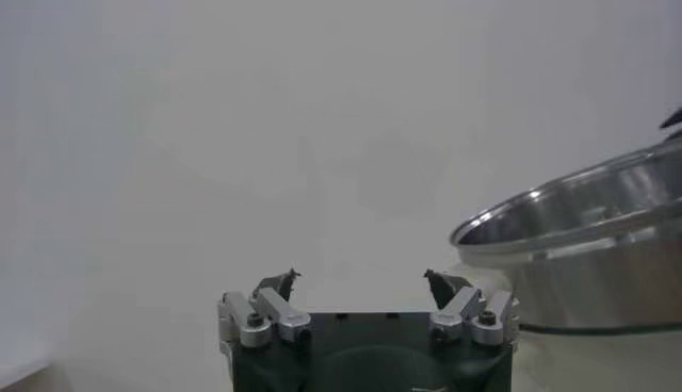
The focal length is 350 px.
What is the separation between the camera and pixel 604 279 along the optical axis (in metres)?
0.228

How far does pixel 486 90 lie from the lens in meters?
0.666

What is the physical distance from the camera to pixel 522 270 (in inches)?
10.36

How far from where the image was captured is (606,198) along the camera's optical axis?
41.7 cm

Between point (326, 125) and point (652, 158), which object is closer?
point (652, 158)

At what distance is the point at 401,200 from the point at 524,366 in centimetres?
36.6

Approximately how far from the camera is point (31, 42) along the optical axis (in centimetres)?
56.5

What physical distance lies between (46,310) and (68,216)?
16.1 cm

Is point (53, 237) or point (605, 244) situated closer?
point (605, 244)

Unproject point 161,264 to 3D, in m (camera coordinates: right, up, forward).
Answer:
(-0.312, -0.115, 0.600)

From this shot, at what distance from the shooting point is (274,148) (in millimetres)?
619

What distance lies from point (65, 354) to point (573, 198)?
2.685 feet

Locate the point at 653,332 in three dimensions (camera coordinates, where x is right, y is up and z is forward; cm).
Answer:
(19.8, -8.6, 22.2)

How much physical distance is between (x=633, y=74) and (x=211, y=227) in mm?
869

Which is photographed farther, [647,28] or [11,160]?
[647,28]

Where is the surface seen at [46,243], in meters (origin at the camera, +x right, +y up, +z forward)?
(-0.488, -0.075, 0.571)

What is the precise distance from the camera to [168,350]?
610 mm

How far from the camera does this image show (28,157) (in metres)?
0.563

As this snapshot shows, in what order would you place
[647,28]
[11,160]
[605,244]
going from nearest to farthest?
[605,244] < [11,160] < [647,28]

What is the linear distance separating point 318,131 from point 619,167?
1.440ft

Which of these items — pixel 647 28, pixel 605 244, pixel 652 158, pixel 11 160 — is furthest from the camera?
pixel 647 28

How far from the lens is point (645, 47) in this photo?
700 mm

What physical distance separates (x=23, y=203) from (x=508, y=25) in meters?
0.915
